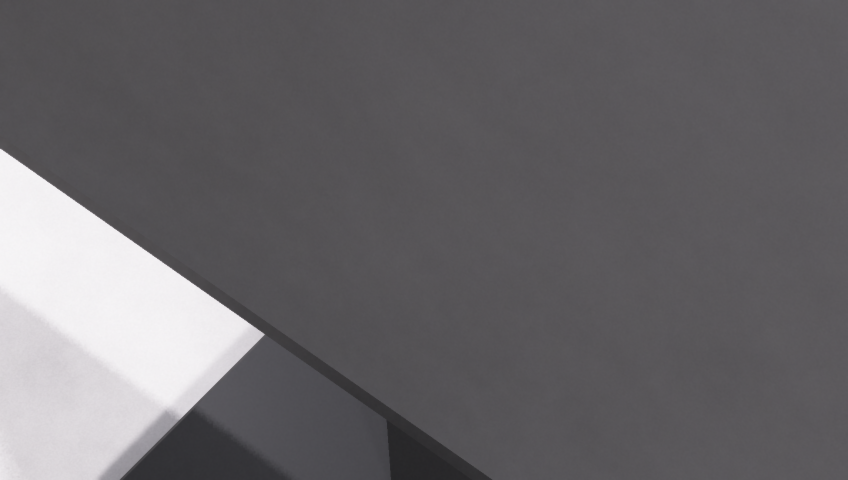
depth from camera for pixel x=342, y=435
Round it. 103cm
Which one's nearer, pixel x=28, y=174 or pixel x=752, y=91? pixel x=752, y=91
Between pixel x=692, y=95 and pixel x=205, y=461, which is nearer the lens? pixel x=692, y=95
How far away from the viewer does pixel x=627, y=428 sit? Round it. 83cm
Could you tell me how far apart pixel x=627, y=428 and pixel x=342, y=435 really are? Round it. 22cm
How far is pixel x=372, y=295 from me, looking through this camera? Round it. 89cm
